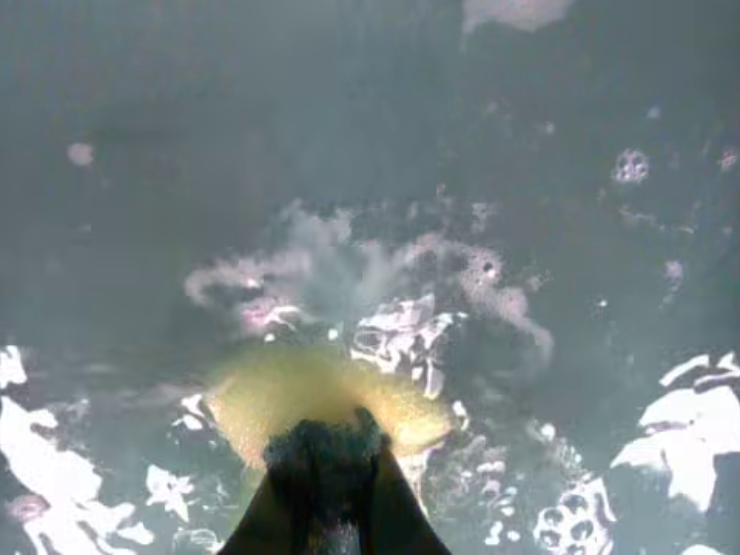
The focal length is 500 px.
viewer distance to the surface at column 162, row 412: 90 mm.
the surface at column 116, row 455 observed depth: 92 mm.
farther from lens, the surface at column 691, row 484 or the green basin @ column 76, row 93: The surface at column 691, row 484.
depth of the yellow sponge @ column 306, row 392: 90 mm.
